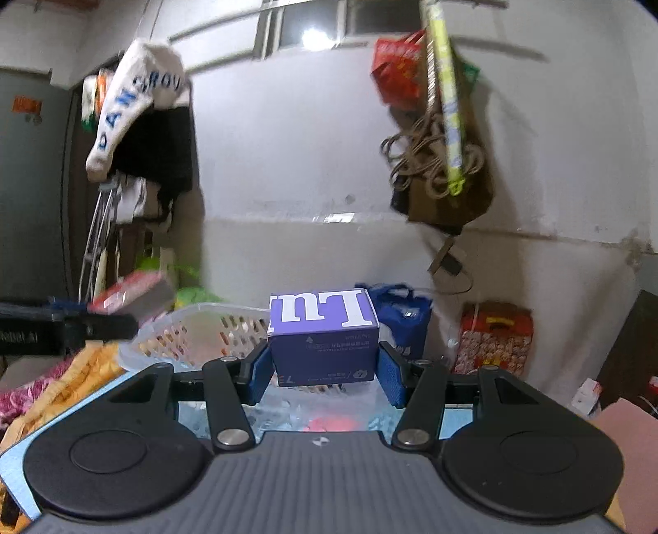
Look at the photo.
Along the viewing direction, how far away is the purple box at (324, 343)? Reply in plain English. In this image, the depth of the purple box at (324, 343) is roughly 127 mm.
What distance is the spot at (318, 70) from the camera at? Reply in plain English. The spot at (318, 70) has a depth from the camera of 961 mm.
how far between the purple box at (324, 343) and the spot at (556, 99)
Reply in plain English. The real-world distance between the purple box at (324, 343) and the spot at (556, 99) is approximately 1183 mm.
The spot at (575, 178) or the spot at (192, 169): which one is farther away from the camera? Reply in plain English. Measured from the camera, the farther of the spot at (575, 178) and the spot at (192, 169) is the spot at (192, 169).
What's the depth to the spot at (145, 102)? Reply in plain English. From where the picture was taken, the spot at (145, 102) is about 816 mm away.
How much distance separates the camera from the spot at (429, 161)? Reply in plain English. Looking through the camera, the spot at (429, 161) is about 693 mm away.
